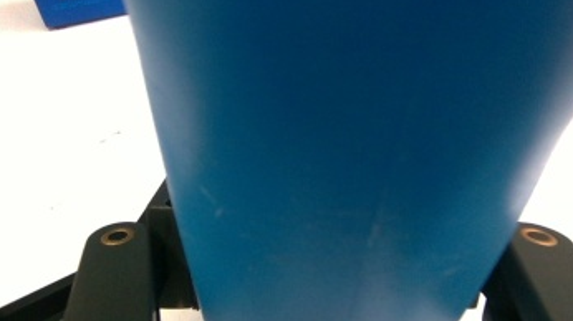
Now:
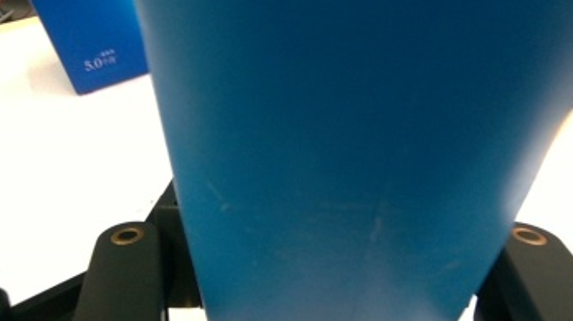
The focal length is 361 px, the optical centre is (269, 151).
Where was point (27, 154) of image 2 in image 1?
out of view
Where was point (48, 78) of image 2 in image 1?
[19, 16]
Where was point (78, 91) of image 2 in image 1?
[49, 25]
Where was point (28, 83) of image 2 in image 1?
out of view
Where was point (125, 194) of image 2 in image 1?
[87, 124]
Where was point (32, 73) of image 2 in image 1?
[1, 11]
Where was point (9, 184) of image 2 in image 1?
out of view
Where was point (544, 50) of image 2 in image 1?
on the gripper
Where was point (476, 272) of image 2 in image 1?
on the gripper
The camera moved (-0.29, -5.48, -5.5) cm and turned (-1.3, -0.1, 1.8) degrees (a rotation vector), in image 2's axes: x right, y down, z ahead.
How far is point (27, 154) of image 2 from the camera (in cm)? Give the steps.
Same point in image 1: out of view, so can't triangulate
Depth ≈ 33.1 cm
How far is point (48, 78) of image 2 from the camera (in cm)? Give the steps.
Same point in image 1: (19, 16)
Lens distortion: small
With the camera's turn undone = (19, 16) rotated by (1.3, 0.1, -1.8) degrees = (14, 15)
Shift in y = 15 - 78 = -63 px
Pixels from centre = 15 - 151 = -136 px
Depth = (focal length * move down - pixels from centre * move ahead) / shift = (361 * (-5.48) - (-136) * (-5.5)) / (-63) = (-1978.28 - 748) / (-63) = -2726.28 / (-63) = 43.3 cm
